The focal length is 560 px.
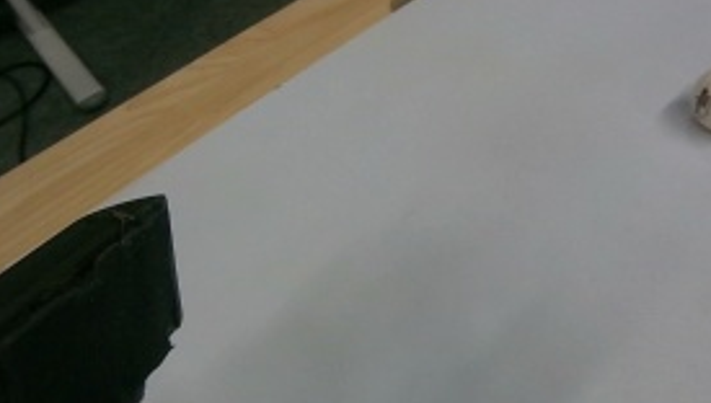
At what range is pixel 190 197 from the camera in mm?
348

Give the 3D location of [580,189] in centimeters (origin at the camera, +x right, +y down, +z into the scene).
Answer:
(12.9, -0.7, 31.2)

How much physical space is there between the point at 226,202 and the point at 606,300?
0.219m

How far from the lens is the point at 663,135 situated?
32.5cm

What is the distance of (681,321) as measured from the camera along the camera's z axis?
0.260 metres

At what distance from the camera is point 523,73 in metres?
0.372

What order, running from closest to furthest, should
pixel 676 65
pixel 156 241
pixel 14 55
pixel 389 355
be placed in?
pixel 156 241 < pixel 389 355 < pixel 676 65 < pixel 14 55

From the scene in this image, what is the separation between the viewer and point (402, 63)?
39.4cm

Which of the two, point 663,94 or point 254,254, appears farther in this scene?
point 663,94

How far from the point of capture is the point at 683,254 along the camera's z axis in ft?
0.918

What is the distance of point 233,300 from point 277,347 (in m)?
0.038

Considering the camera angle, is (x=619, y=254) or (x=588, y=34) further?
(x=588, y=34)

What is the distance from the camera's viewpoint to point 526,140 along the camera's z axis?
0.338m

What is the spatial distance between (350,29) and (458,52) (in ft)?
0.349

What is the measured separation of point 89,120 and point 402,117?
120.6cm

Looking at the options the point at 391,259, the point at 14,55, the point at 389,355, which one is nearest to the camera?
the point at 389,355

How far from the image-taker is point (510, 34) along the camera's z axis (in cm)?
39.7

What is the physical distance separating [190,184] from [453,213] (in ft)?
0.533

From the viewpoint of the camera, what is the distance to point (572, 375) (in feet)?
0.831

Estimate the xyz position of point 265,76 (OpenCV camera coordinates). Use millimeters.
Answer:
(-68, -96, 437)

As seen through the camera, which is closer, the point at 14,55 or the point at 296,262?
the point at 296,262

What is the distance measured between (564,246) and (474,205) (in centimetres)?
5.5

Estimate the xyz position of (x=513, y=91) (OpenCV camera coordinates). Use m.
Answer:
(0.105, -0.073, 0.364)
